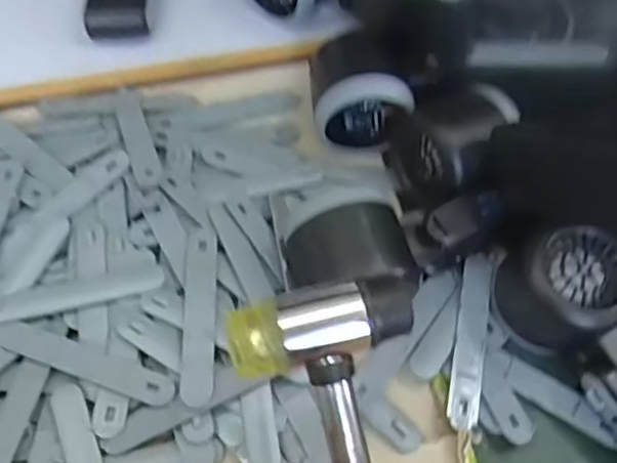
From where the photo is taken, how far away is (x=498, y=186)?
34.1 cm

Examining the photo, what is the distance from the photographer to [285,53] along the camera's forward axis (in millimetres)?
413

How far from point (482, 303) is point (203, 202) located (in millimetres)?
159

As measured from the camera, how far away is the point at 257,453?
30.5 centimetres

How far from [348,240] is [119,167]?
0.456 ft

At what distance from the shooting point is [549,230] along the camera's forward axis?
30.9cm

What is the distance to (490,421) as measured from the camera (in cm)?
31.4

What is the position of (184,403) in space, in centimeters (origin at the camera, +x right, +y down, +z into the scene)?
(-5.7, 7.9, 30.4)

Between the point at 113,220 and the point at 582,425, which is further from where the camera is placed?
the point at 113,220

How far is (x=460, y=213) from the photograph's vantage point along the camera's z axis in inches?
12.92

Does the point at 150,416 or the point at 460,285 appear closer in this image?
the point at 150,416

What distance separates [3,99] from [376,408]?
0.29 m

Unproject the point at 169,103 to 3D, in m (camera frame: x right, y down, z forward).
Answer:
(-0.087, -0.080, 0.411)

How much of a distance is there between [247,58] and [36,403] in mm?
236

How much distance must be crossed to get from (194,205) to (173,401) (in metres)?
0.11

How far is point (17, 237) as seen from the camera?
35.0 centimetres

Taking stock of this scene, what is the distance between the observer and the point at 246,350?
208 mm

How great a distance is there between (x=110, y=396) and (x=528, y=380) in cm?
20.6

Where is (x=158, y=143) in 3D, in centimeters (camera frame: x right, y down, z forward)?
(-8.9, -5.2, 38.9)

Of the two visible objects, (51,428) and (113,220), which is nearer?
(51,428)

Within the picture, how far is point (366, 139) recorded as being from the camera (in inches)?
15.48
